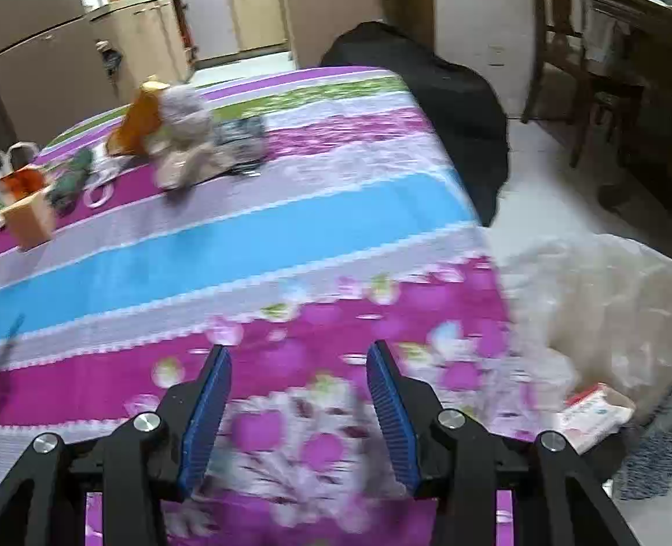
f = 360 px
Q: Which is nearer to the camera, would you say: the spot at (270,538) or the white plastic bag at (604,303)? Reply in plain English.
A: I'd say the spot at (270,538).
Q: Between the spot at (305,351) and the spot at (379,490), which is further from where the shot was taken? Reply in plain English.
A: The more distant is the spot at (305,351).
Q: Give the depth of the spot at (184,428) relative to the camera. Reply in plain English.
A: I'd estimate 72mm.
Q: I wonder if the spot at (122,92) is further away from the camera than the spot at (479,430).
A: yes
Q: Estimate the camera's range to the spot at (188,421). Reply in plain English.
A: Approximately 75mm.
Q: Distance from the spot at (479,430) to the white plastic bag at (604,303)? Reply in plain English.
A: About 224mm apart.
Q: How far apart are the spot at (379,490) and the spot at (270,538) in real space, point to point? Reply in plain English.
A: I get 48mm.
